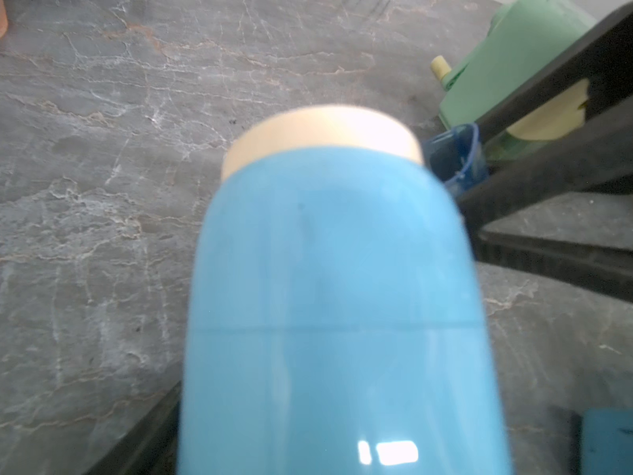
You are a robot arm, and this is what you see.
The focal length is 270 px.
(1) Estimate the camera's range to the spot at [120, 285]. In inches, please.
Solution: 4.1 inches
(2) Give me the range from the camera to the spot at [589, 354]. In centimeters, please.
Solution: 16.4 centimeters
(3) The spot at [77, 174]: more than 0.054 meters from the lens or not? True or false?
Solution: true
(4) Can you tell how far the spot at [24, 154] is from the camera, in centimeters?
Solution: 11.3 centimeters
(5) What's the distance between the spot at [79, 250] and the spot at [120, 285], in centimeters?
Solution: 2.3 centimeters
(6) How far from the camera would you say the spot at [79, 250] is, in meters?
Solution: 0.104 meters
